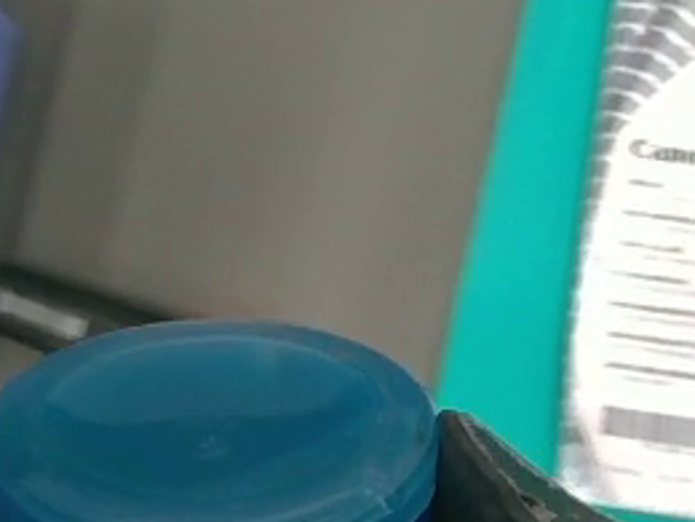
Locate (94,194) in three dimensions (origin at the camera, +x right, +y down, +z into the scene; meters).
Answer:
(-0.092, -0.024, 0.375)

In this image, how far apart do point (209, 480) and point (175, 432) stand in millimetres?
12

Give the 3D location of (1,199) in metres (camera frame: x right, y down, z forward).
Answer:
(-0.127, -0.023, 0.373)

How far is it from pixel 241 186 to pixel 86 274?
0.212ft

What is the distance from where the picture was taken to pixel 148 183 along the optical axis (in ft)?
1.234

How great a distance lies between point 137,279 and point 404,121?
0.366 feet

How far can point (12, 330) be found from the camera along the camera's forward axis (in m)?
0.362

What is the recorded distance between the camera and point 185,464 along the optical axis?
0.418ft

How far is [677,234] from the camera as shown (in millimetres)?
370

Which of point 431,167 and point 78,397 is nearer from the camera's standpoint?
point 78,397

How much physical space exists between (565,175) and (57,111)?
18.4cm

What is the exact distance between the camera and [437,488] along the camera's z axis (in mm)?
140

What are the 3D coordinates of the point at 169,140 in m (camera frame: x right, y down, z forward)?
(-0.065, -0.043, 0.377)

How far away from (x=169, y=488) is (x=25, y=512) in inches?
0.68

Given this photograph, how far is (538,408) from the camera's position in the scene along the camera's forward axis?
1.216ft

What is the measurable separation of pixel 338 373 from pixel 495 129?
0.808ft

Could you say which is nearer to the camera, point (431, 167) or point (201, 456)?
point (201, 456)

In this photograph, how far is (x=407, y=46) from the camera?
1.255 ft

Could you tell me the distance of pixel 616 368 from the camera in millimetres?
363

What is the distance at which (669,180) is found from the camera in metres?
0.370
